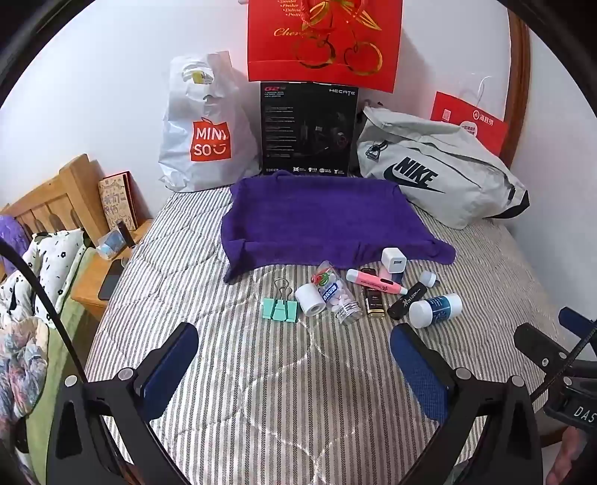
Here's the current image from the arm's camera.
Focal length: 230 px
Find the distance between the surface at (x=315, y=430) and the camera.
18.5 cm.
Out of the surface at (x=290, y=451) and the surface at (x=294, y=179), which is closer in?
The surface at (x=290, y=451).
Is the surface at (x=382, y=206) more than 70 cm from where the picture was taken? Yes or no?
No.
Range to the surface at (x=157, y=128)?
51.0 cm.
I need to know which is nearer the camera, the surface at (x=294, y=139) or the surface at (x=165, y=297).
The surface at (x=165, y=297).
